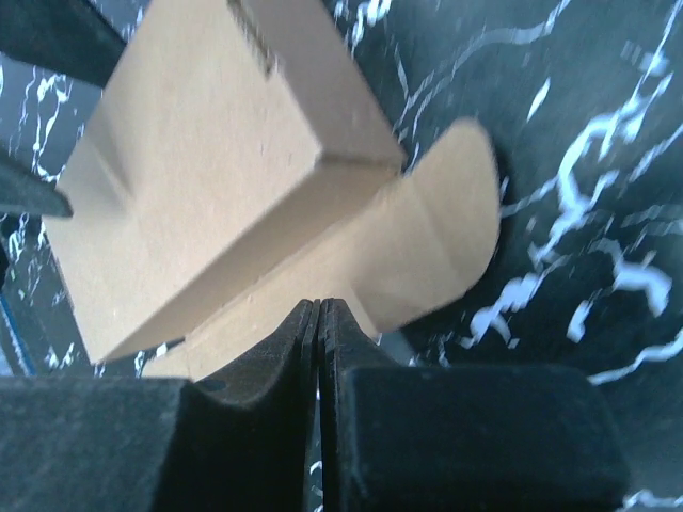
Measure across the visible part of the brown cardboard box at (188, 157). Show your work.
Real size ~ 10.1 cm
Edge pixels: (120, 63), (270, 269)
Size in the image = sqrt((270 - 120)**2 + (269 - 63)**2) = 255 px
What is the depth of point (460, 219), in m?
0.144
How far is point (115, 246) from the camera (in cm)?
18.4
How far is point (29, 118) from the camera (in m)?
0.347
